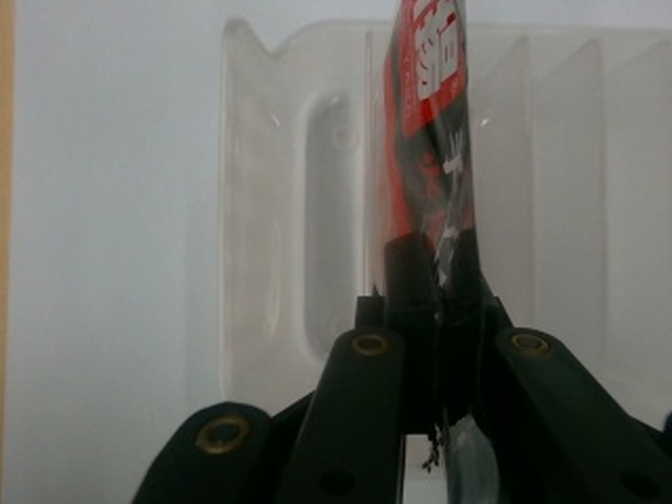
**How much distance separates the camera from the spot at [416, 328] in inches?**
3.1 inches

**From where this photo was taken, how far away is the spot at [668, 38] in inches?**
8.3 inches

**how much behind the spot at [542, 339] is the spot at [206, 232]
In inches, please.**
5.6 inches

**Which object has the greater depth, the spot at [183, 267] or the spot at [595, 385]?**
the spot at [183, 267]

**What distance separates the spot at [232, 59] from the camera in inches?**
8.6 inches

**Measure the spot at [206, 232] to the spot at [232, 59], straight line. In inches, please.**
3.2 inches

